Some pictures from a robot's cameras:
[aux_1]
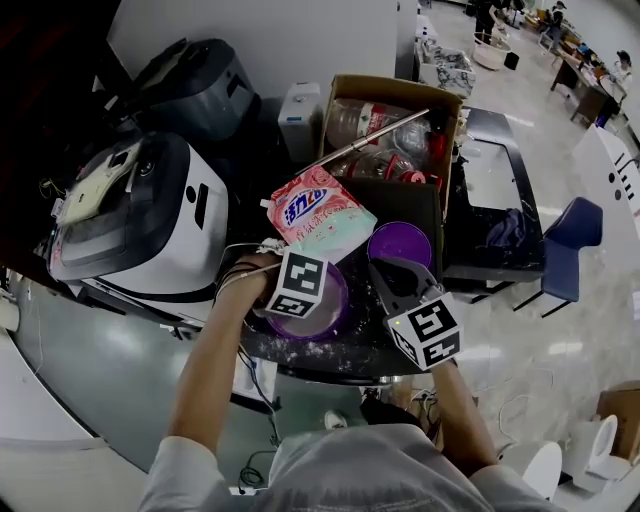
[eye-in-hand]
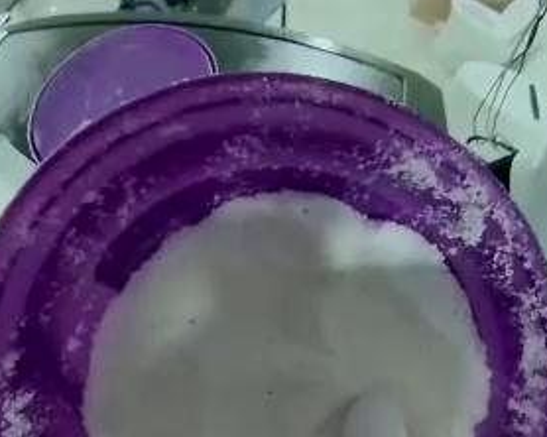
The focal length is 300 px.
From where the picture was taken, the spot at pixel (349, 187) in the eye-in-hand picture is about 10.9 cm away.
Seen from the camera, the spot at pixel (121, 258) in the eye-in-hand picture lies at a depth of 10.8 cm.
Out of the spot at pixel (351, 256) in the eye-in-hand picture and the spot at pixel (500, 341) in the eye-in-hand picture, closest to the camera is the spot at pixel (500, 341) in the eye-in-hand picture.
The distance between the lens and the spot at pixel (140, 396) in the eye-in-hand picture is 11.1 cm.
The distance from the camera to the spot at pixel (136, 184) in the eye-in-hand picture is 9.2 cm.
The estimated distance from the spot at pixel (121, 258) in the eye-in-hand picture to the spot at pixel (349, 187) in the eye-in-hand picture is 8.3 cm.
